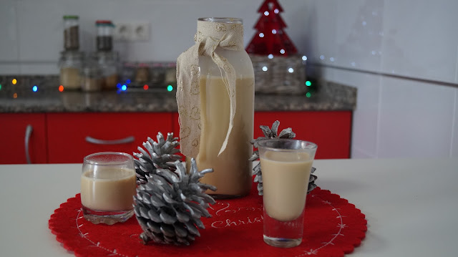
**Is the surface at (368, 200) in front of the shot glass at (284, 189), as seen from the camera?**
no

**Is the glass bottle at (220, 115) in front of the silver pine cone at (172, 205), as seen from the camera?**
no

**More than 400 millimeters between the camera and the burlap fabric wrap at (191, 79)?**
yes

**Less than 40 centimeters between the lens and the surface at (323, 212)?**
no

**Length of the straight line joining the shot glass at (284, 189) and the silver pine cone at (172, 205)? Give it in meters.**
0.111 meters

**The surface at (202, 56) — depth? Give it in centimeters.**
89.2 centimeters

